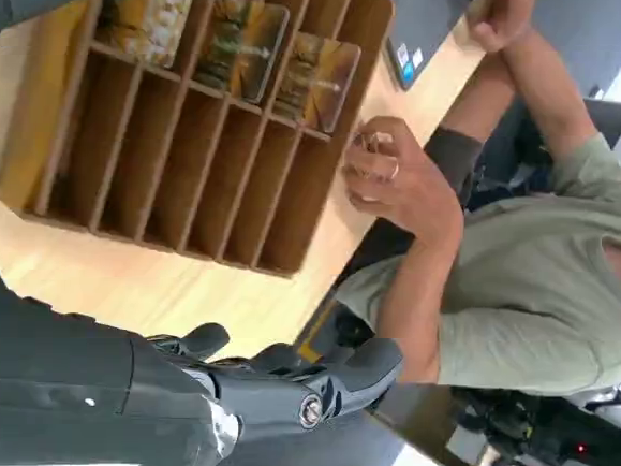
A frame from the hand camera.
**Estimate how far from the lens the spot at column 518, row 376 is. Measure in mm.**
Around 732 mm.

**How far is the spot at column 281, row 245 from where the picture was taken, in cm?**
Around 32.1 cm.

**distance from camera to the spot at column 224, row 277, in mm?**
Around 470 mm.

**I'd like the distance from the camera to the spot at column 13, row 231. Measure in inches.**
Around 11.8 in.

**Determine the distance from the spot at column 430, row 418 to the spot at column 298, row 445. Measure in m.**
Around 0.723 m.

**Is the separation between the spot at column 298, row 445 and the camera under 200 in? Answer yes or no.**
Yes.

